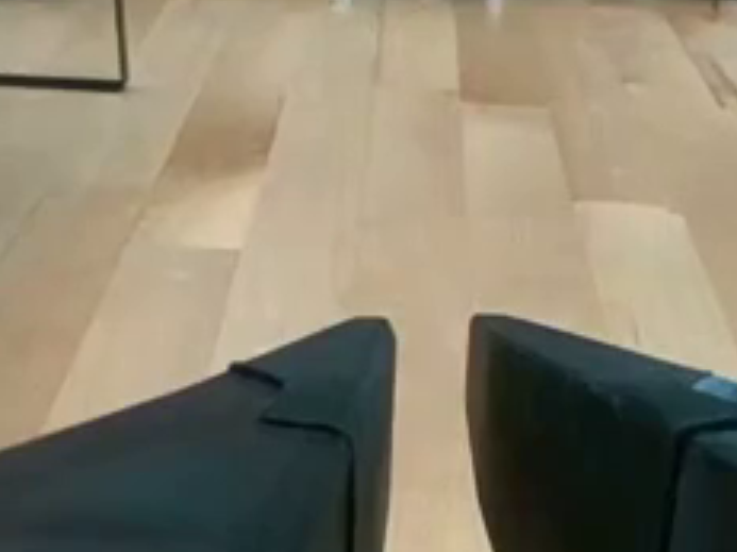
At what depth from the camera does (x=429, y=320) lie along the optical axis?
0.419 m

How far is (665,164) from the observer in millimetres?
554

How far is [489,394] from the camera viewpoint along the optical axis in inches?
3.87

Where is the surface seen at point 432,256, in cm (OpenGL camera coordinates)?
(2.8, 0.9, -46.4)

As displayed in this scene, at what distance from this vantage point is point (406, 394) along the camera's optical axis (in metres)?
0.374

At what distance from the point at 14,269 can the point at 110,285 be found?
4.5 cm

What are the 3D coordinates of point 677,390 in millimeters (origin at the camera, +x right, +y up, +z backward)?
(21, -8, -71)

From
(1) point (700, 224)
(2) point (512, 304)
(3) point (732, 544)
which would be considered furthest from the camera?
(1) point (700, 224)

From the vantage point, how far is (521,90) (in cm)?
63.3

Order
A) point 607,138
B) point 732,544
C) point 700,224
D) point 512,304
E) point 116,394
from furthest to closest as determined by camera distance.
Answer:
1. point 607,138
2. point 700,224
3. point 512,304
4. point 116,394
5. point 732,544

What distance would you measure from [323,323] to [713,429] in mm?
353

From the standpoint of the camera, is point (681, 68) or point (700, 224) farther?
point (681, 68)

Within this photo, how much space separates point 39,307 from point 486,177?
9.19 inches

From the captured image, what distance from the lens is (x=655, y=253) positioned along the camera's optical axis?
1.552 ft

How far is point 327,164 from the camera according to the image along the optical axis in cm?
54.2

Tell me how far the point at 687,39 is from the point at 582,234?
312mm

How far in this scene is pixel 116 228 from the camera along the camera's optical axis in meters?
0.476

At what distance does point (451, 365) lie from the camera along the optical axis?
392 mm

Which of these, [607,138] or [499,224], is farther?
[607,138]

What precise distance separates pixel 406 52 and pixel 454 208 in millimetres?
222

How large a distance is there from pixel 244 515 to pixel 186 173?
489mm

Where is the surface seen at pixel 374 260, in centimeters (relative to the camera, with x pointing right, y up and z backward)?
(0.2, 0.8, -45.9)

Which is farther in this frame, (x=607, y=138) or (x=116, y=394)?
(x=607, y=138)
